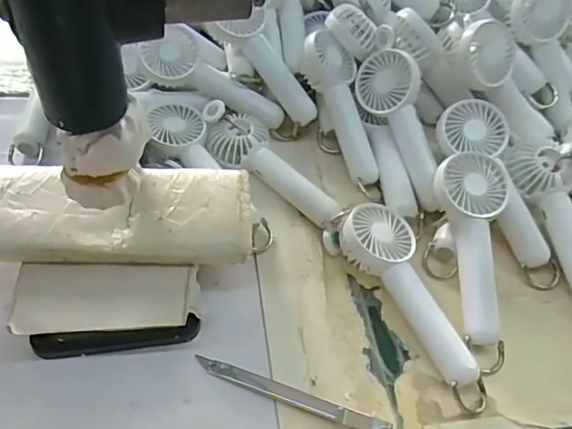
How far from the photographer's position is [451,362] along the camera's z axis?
370mm

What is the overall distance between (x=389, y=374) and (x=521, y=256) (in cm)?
15.9

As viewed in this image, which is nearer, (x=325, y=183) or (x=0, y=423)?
(x=0, y=423)

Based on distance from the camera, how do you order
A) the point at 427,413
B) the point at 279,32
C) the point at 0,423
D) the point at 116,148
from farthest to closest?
the point at 279,32, the point at 427,413, the point at 0,423, the point at 116,148

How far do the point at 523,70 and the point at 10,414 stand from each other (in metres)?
0.526

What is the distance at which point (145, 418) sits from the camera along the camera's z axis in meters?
0.342

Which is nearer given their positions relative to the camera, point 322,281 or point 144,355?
point 144,355

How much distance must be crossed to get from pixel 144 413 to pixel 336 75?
33.2 centimetres

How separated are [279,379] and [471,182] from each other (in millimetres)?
213

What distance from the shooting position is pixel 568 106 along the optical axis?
53.4cm

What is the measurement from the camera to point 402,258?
15.90 inches

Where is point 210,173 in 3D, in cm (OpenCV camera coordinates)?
(-5.9, -3.2, 40.2)

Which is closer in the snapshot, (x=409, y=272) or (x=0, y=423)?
(x=0, y=423)

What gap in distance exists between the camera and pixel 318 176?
0.486m

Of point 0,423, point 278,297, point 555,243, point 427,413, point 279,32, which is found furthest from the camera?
point 279,32

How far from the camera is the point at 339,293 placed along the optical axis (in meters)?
0.409

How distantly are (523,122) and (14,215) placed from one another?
45.1 centimetres

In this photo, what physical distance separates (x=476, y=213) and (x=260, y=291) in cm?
17.9

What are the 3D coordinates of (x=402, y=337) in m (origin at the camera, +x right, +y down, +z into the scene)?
(0.087, 0.092, 0.398)

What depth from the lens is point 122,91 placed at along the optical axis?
27.1 cm

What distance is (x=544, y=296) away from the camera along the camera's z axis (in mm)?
436

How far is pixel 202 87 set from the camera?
490 mm

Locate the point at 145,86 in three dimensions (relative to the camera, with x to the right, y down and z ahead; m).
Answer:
(-0.136, -0.124, 0.498)
